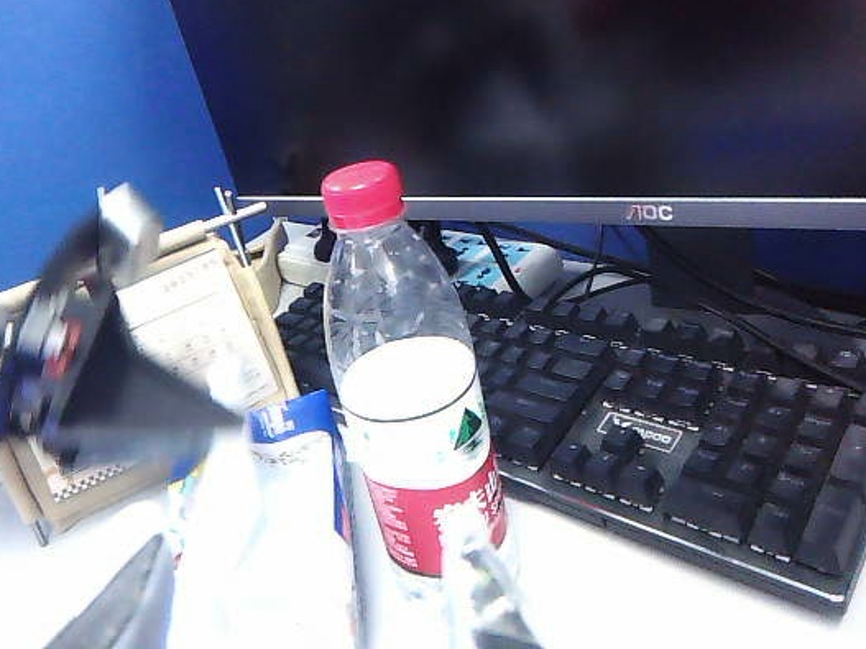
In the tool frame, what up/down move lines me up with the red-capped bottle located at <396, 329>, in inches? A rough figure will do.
Go 4 in down.
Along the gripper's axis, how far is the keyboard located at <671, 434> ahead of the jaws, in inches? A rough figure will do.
Approx. 9 in.
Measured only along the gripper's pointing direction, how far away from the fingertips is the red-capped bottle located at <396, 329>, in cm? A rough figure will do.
18 cm in the pointing direction.
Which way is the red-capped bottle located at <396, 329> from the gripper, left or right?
Right!
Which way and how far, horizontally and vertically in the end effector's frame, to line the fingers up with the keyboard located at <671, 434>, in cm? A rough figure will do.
Shift 16 cm to the right and 21 cm down.
